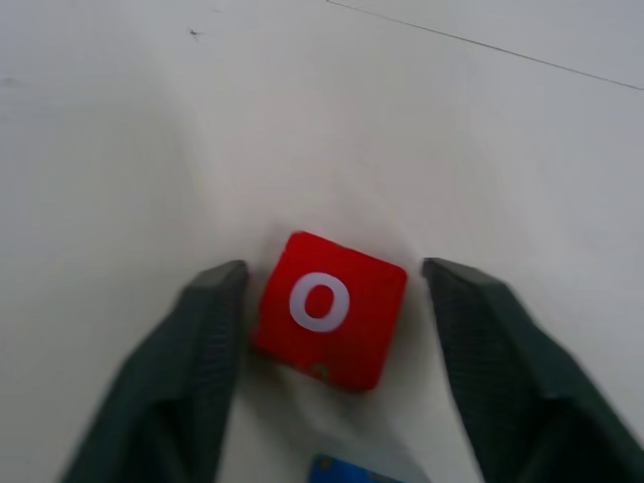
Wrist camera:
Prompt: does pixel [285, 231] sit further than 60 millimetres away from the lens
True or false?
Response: true

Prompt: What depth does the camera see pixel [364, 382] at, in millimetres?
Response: around 86 millimetres

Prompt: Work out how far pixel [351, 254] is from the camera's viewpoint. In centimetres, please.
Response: around 9.7 centimetres

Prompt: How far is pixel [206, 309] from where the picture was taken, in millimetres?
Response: around 71 millimetres

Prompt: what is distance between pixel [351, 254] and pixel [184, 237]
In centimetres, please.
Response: around 4.5 centimetres

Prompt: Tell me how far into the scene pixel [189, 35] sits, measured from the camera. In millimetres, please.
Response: around 136 millimetres

